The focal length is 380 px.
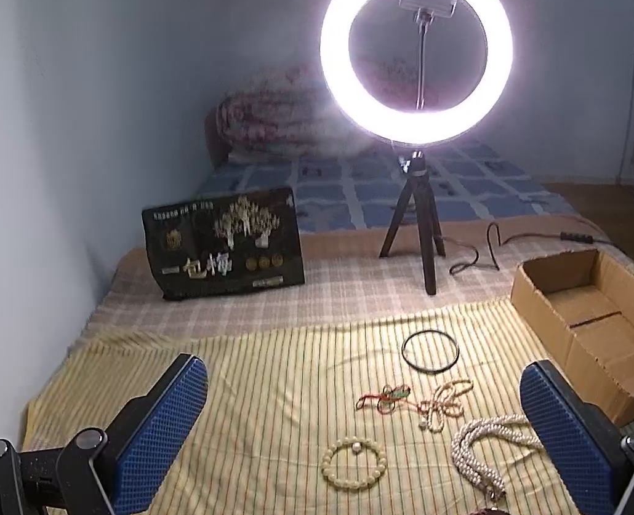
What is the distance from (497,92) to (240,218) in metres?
0.401

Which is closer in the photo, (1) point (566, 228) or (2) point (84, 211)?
(2) point (84, 211)

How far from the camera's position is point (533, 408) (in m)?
0.090

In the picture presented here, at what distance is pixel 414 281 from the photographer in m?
0.557

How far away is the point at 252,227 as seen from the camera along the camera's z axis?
542mm

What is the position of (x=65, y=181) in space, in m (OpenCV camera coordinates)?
(-0.394, -0.114, 0.487)

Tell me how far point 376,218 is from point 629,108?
6.286ft

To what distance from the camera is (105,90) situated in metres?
0.582

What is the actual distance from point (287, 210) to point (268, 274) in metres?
0.099

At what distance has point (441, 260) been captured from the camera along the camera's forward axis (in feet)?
1.973

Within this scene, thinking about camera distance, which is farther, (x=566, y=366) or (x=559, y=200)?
(x=559, y=200)

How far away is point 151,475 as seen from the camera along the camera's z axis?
0.076m

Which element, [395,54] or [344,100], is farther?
[395,54]

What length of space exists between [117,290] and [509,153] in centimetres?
181.3

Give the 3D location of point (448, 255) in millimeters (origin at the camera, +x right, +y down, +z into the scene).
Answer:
(220, -4, 611)

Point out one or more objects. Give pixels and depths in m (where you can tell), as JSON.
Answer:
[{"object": "cream bead bracelet", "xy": [355, 472]}, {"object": "twisted pearl necklace", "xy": [465, 453]}, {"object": "red-corded charm", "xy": [389, 398], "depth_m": 0.369}, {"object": "black tripod", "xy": [422, 208], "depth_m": 0.518}, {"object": "black ring", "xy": [430, 351]}, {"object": "small bead string", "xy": [444, 406]}]

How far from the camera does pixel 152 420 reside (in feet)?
0.266

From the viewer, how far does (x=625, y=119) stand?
151.3 cm
